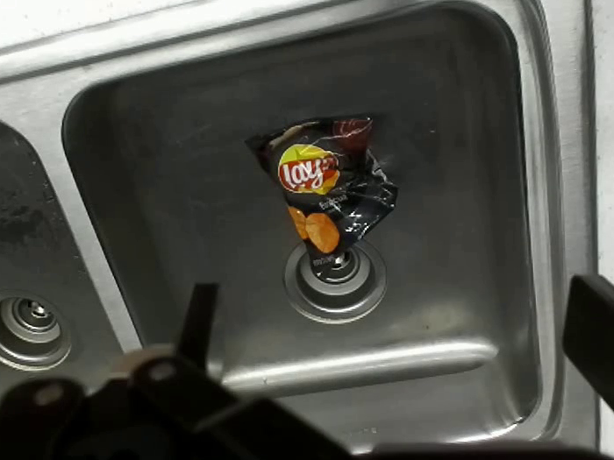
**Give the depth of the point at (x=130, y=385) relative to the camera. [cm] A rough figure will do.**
11cm

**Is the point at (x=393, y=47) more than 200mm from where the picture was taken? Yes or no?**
Yes

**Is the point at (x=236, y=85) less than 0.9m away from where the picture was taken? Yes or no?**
Yes

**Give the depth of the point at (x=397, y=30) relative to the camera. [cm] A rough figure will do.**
58cm

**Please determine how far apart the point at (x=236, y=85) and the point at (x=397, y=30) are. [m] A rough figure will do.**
0.16m

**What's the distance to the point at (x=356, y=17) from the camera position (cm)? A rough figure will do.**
46cm

